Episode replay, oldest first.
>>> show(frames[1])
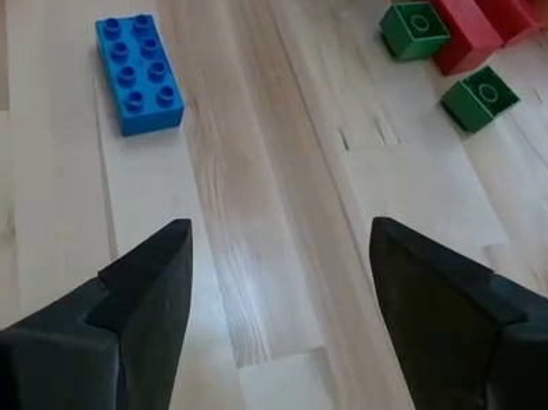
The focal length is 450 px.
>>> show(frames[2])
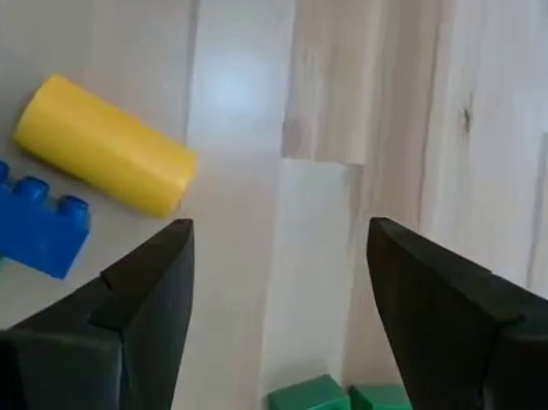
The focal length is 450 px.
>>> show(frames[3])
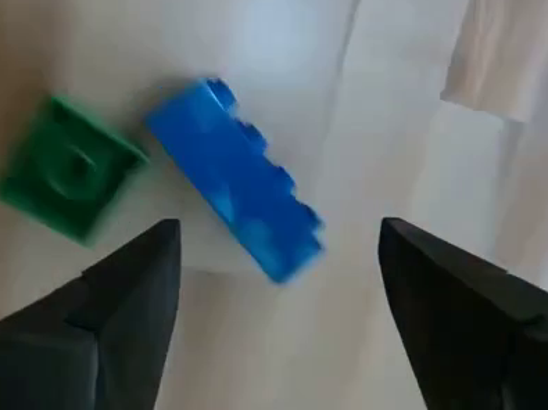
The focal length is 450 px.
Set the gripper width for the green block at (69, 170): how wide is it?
The real-world width of the green block at (69, 170) is close to 0.029 meters.
